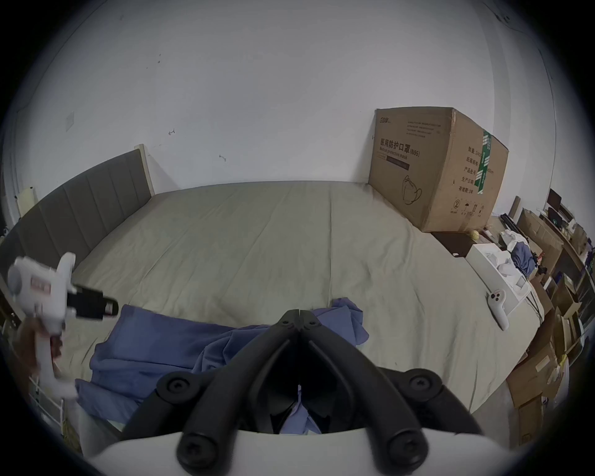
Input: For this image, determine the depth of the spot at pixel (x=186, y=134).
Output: 0.82 m
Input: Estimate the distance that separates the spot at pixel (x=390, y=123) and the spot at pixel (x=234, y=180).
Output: 0.97 m
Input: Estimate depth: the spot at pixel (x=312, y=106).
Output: 0.80 m
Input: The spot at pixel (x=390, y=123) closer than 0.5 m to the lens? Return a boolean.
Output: false
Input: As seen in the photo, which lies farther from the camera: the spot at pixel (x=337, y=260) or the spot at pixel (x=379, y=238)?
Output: the spot at pixel (x=379, y=238)
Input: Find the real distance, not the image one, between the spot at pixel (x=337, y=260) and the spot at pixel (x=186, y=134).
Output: 1.11 m
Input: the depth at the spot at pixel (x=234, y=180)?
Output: 1.02 m
